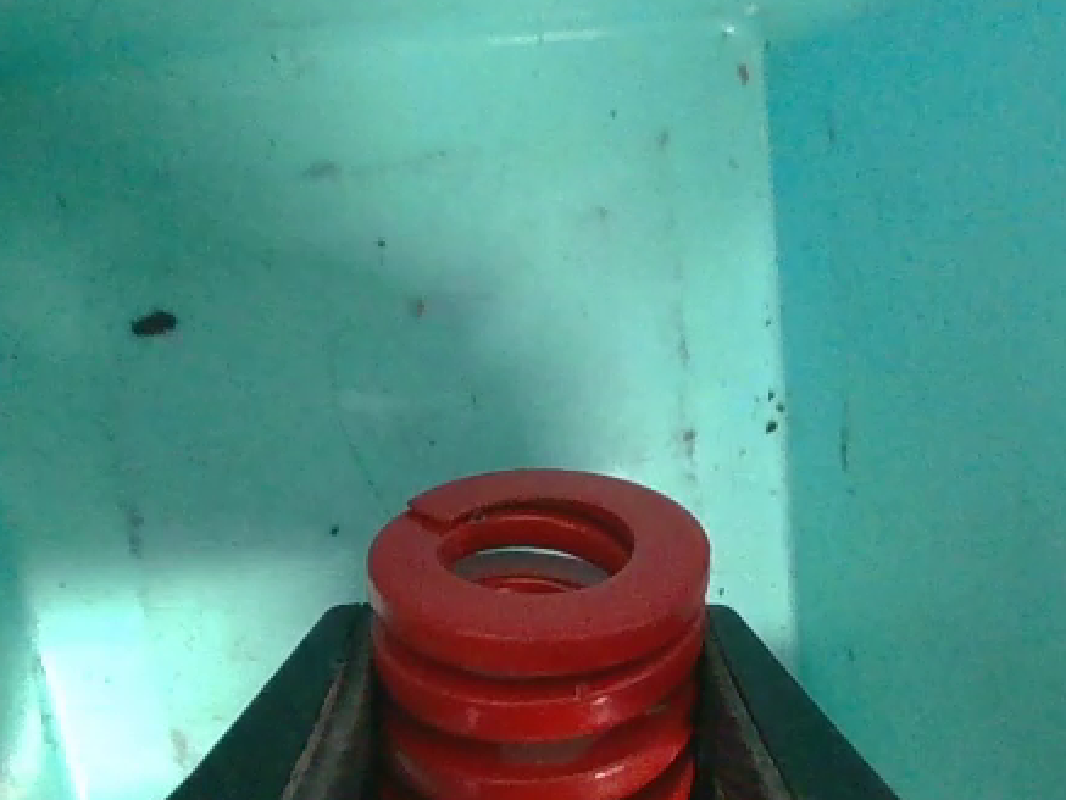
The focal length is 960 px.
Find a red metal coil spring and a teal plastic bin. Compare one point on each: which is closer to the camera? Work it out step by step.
Red metal coil spring: pixel (489, 654), depth ≈ 6.7 cm
Teal plastic bin: pixel (786, 130), depth ≈ 11.2 cm
Compare the depths: 6.7 < 11.2
Closer: red metal coil spring
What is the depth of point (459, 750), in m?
0.064
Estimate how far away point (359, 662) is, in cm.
7.4
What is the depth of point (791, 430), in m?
0.122
